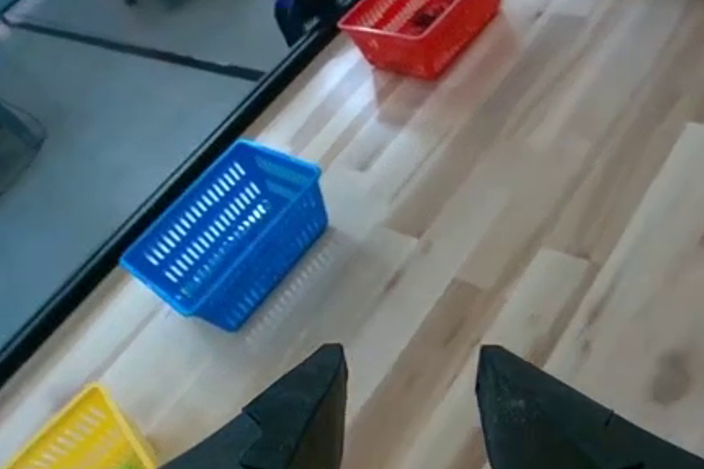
the yellow basket located at (x=89, y=442) left/right of gripper: left
distance from fingertips to the blue basket located at (x=229, y=237) (millimeters): 409
gripper line to the yellow basket located at (x=89, y=442), vertical (wrist cam) (millimeters): down by 180
the yellow basket located at (x=89, y=442) approach-axis distance ahead of gripper (millimeters): 215
jaw tip to the red basket located at (x=415, y=38) distance (millimeters): 440
